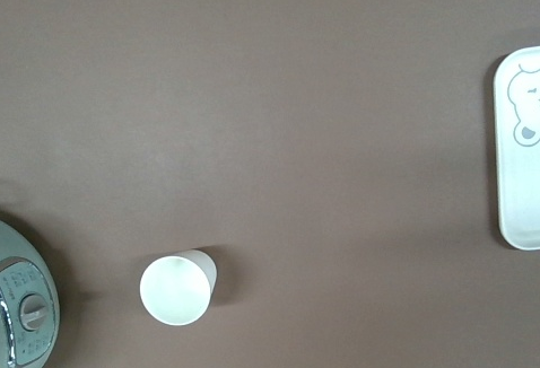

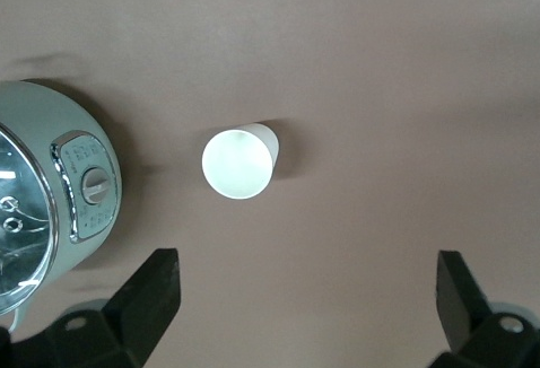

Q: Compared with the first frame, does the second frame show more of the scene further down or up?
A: Down.
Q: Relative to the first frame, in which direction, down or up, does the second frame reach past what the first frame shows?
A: Down.
